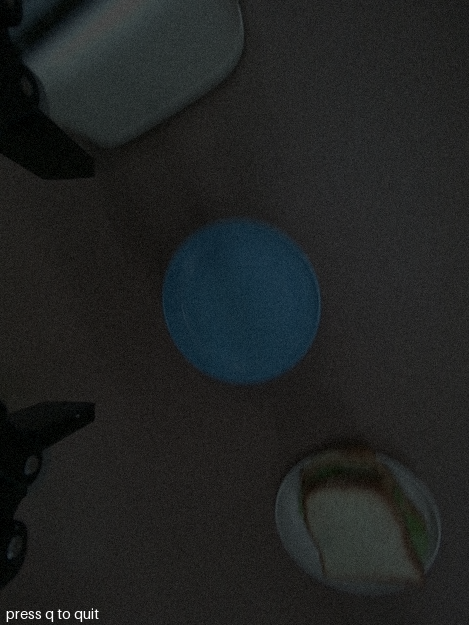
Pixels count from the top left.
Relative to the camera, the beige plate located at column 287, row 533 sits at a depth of 51 cm.
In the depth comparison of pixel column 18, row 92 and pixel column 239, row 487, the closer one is pixel column 18, row 92.
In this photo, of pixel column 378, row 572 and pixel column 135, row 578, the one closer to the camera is pixel column 378, row 572.
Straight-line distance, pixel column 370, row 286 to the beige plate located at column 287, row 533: 35 cm.
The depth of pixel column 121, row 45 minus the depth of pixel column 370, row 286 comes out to -12 cm.
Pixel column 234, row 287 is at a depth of 48 cm.
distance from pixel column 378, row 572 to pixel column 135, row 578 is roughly 41 cm
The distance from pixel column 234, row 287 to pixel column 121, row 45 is 27 cm.
